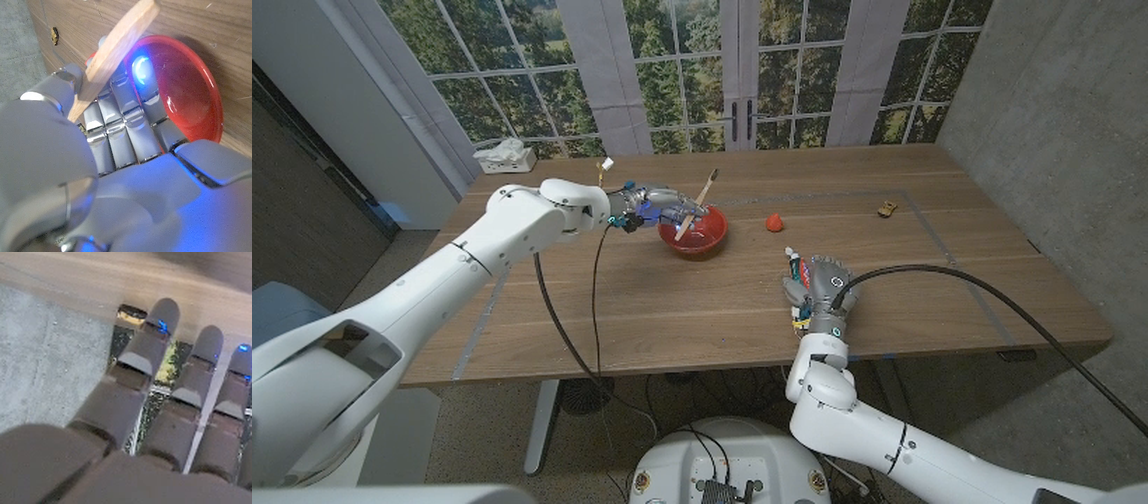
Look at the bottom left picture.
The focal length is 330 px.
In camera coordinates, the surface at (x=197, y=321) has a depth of 383 mm.
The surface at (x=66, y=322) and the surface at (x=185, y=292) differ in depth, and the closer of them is the surface at (x=185, y=292).
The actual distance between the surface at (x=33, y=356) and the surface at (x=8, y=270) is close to 317 mm.
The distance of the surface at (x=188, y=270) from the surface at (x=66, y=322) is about 640 mm.
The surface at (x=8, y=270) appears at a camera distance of 477 mm.
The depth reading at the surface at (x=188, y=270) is 197 mm.
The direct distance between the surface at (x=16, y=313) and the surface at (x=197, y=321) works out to 437 mm.
